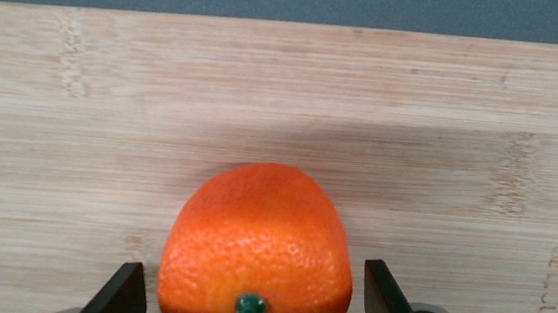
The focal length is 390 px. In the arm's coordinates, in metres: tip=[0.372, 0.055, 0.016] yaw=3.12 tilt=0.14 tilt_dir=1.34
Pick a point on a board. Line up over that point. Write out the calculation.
Board: pixel (257, 96)
Spot straight below the gripper: (256, 286)
Error right in the image ≈ 0.002 m
Error up in the image ≈ 0.080 m
Image right, in the arm's axes = (cos(yaw), sin(yaw)) = (cos(3.12), sin(3.12)) = (-1.000, 0.022)
Image up, in the arm's axes = (-sin(yaw), cos(yaw)) = (-0.022, -1.000)
Move = error right × image right + error up × image up = 0.002 × (-1.000, 0.022) + 0.080 × (-0.022, -1.000) = (-0.004, -0.080) m
Target = tip + move = (0.372, 0.055) + (-0.004, -0.080) = (0.368, -0.025) m
Distance to move = √((-0.004)² + (-0.080)²) = 0.080 m
Lined up to begin with (within 0.02 m)? 0.080 ≥ 0.02, so no
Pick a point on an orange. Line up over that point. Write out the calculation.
Orange: pixel (255, 266)
Spot straight below the gripper: (256, 286)
Error right in the image ≈ 0.004 m
Error up in the image ≈ 0.037 m
Image right, in the arm's axes = (cos(yaw), sin(yaw)) = (cos(3.12), sin(3.12)) = (-1.000, 0.022)
Image up, in the arm's axes = (-sin(yaw), cos(yaw)) = (-0.022, -1.000)
Move = error right × image right + error up × image up = 0.004 × (-1.000, 0.022) + 0.037 × (-0.022, -1.000) = (-0.005, -0.037) m
Target = tip + move = (0.372, 0.055) + (-0.005, -0.037) = (0.367, 0.018) m
Distance to move = √((-0.005)² + (-0.037)²) = 0.037 m
Lined up to begin with (within 0.02 m)? 0.037 ≥ 0.02, so no
